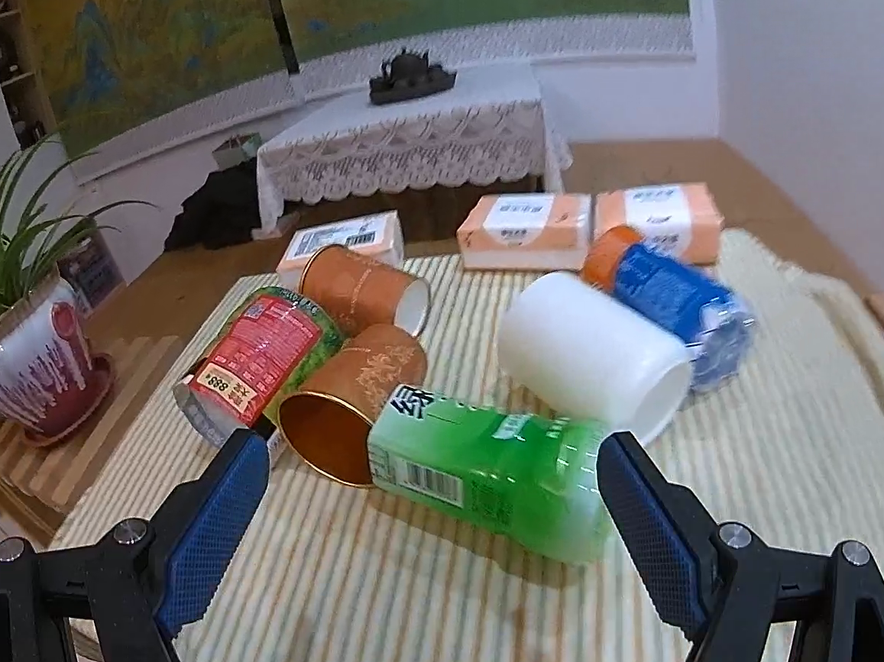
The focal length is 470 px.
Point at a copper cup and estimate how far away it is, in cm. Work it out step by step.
Position in the image: (328, 419)
Endpoints: (315, 468), (385, 325)
Size in the image = √((385 - 315)² + (468 - 325)²) = 159 px
True size ≈ 10.0 cm
Distance = focal length · true size / size in the image = 470 · 10.0 / 159 = 29.6 cm
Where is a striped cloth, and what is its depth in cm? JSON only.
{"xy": [367, 619], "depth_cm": 19.3}
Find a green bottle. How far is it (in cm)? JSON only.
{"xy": [515, 475], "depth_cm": 18.3}
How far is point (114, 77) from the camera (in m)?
1.633
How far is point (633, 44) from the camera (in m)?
1.367
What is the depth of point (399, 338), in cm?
28.9
